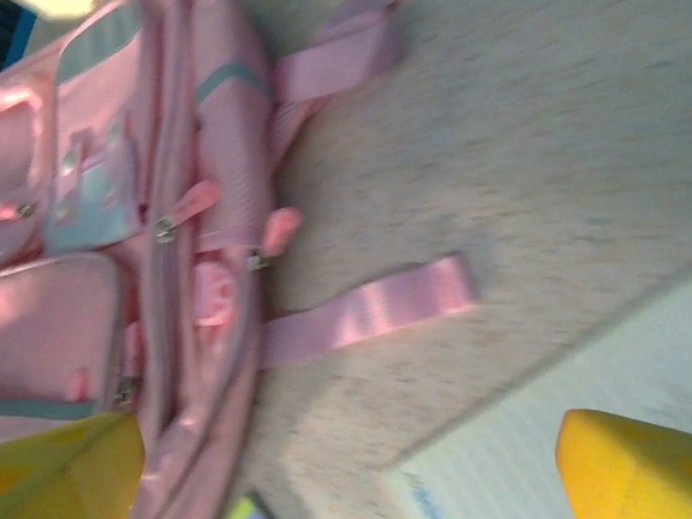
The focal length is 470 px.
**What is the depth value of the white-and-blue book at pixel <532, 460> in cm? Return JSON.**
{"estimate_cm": 18.9}

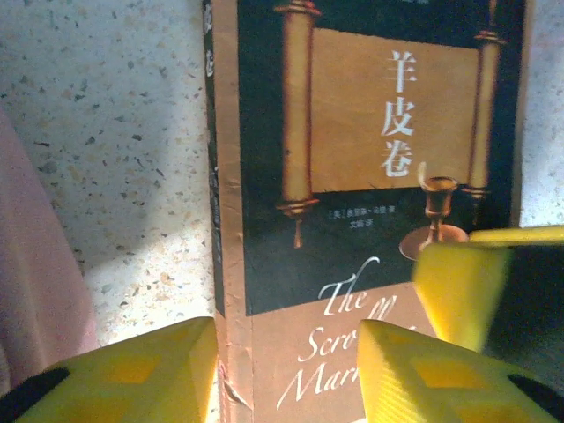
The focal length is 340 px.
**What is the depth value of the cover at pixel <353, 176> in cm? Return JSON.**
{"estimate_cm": 13.4}

